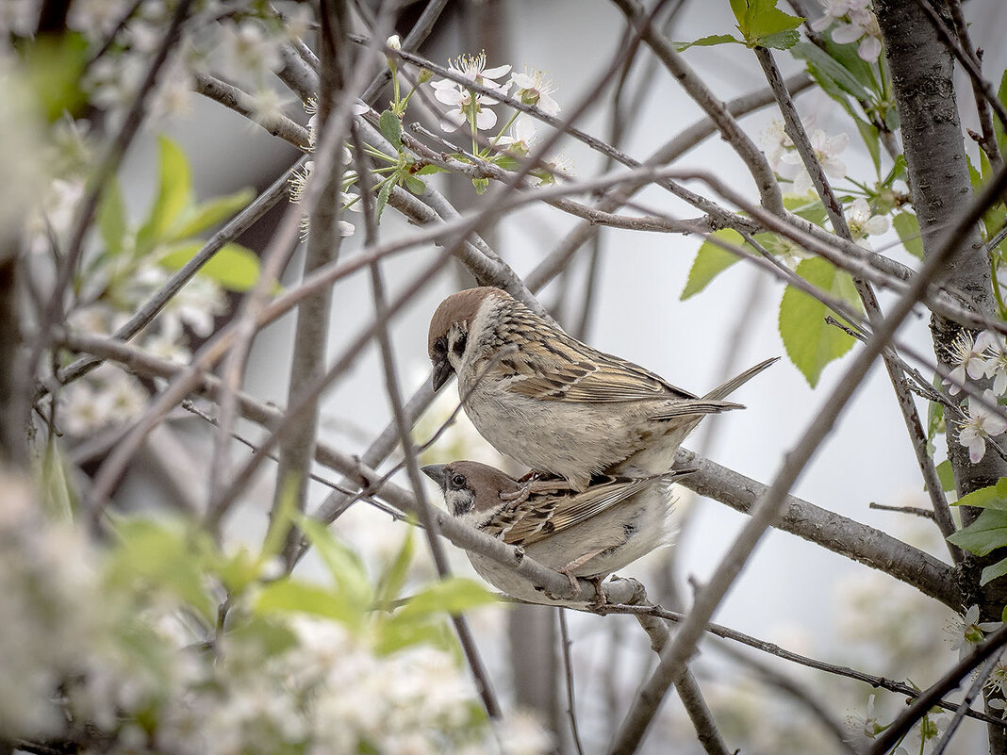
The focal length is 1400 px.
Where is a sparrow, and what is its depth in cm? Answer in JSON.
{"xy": [560, 393], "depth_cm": 59.0}
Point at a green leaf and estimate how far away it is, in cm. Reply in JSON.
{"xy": [812, 317], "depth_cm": 51.5}
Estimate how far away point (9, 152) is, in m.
0.285
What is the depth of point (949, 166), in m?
0.483
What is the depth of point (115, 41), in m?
0.324
